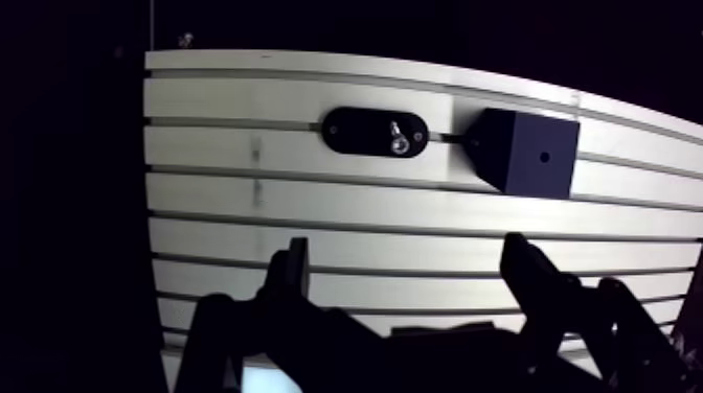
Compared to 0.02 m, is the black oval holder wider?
yep

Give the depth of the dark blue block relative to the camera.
0.329 m

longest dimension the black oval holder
0.106 m

